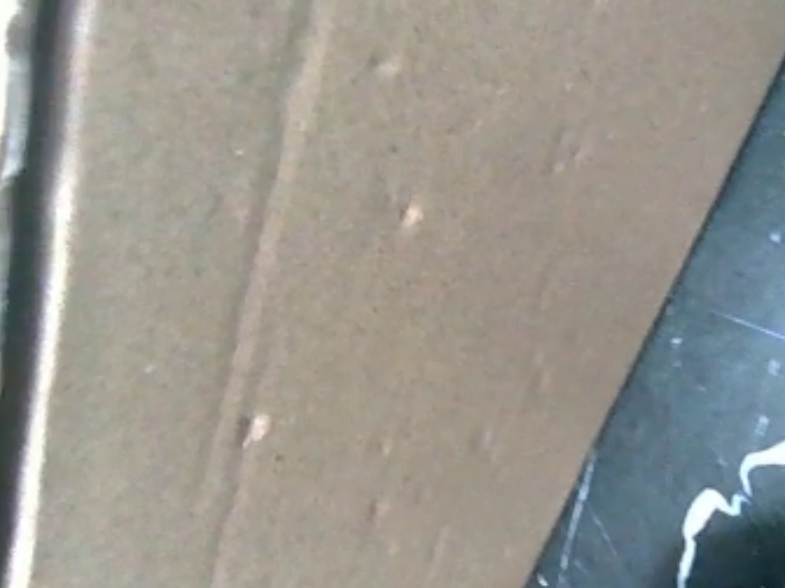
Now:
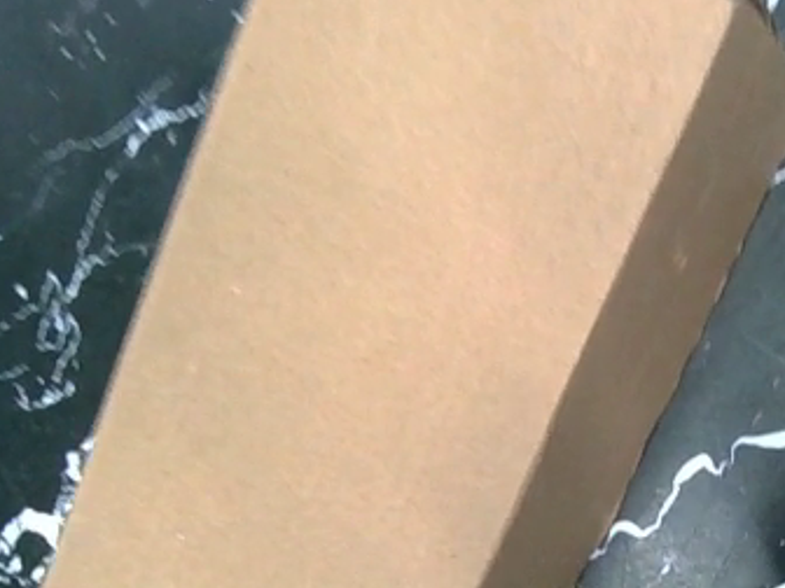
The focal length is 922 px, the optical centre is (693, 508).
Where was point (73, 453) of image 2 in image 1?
out of view
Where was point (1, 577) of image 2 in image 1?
out of view
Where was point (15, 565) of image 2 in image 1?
out of view
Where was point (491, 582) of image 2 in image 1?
out of view
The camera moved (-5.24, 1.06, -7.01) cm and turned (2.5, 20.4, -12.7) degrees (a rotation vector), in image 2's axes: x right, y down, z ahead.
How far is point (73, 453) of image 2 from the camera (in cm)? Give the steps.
In image 1: out of view, so can't triangulate
Depth by eye ≈ 25.6 cm
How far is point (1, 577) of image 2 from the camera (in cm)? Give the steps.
In image 1: out of view, so can't triangulate
Depth by eye ≈ 26.6 cm
